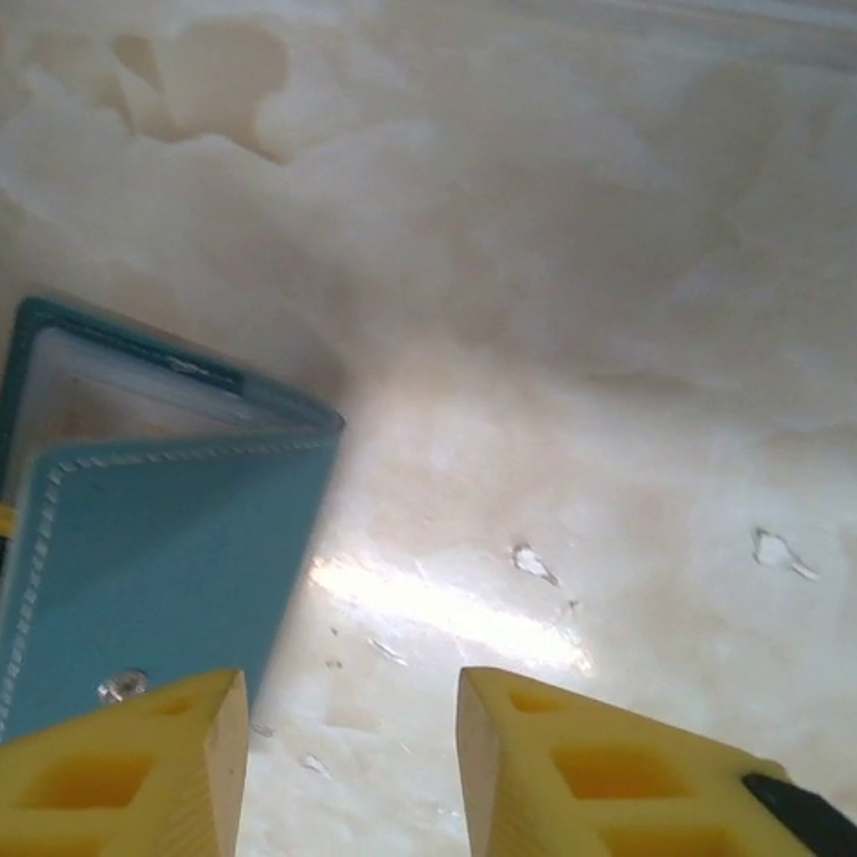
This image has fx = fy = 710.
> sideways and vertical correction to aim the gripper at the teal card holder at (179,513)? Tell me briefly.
2.9 centimetres left and 1.0 centimetres up, roughly.
